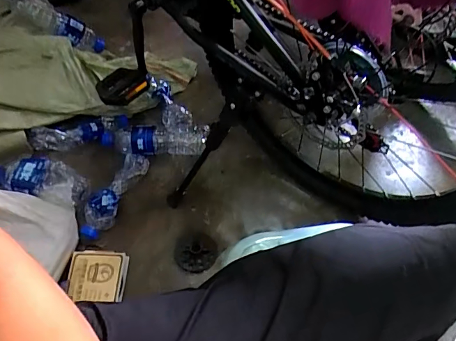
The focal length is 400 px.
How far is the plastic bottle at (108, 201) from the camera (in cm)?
78.9
